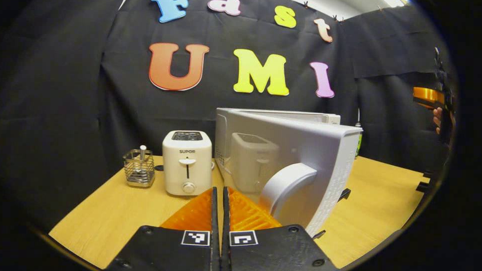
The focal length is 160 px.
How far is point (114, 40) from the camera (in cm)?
58.7
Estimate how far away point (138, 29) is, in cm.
64.0
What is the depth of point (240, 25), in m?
0.799
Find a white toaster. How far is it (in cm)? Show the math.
Pixel: (187, 145)
Edges: (163, 163), (211, 162)
Apparent span = sqrt((211 - 163)^2 + (163 - 162)^2) = 48 px
True span ≈ 11.2 cm
Distance from the camera = focal length * true span / apparent span = 160 * 11.2 / 48 = 37.3 cm
